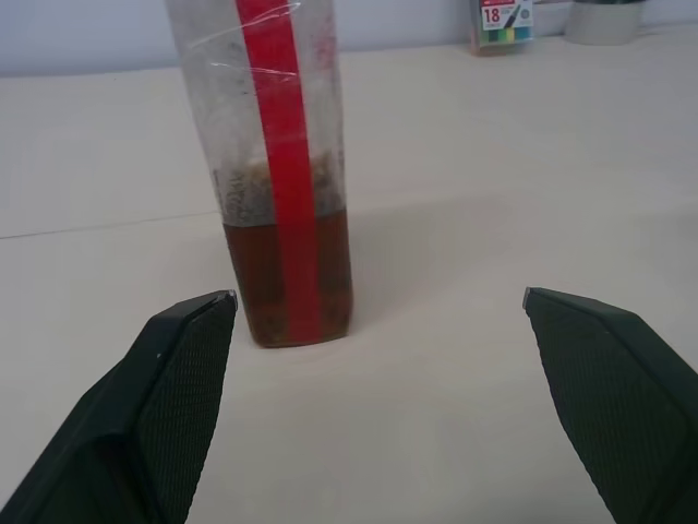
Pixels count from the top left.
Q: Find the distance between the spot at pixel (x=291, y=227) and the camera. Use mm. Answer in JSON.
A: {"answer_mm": 144}
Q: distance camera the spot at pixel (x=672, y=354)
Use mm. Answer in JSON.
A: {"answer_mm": 66}
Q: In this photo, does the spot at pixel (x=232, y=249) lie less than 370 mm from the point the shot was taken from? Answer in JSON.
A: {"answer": true}
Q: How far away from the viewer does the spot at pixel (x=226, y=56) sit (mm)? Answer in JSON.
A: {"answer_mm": 113}
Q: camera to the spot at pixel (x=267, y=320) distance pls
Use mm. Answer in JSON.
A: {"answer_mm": 164}
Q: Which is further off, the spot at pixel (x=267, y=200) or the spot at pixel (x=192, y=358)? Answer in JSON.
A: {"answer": "spot at pixel (x=267, y=200)"}
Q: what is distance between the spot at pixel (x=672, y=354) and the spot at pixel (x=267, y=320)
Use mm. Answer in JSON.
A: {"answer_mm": 127}
